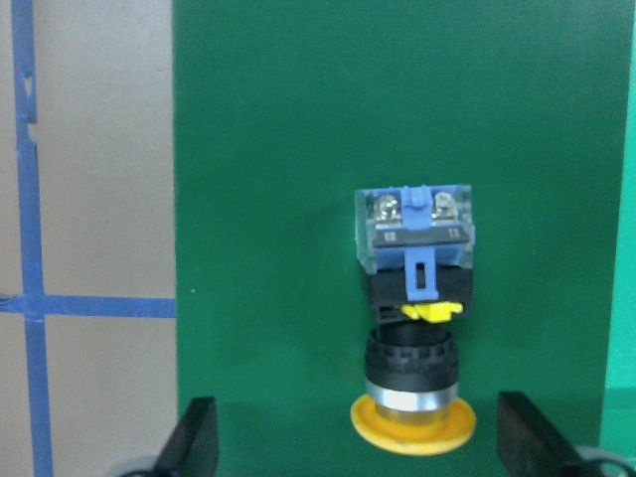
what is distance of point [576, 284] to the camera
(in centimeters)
About 15.5 centimeters.
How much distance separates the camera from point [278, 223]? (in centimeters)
About 15.3 centimeters.
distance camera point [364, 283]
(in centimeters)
Depth: 15.1 centimeters.
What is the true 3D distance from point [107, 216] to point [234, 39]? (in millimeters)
Best guess: 120 millimeters.
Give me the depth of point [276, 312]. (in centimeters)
Roughly 15.6 centimeters.
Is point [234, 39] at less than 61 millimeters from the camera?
no
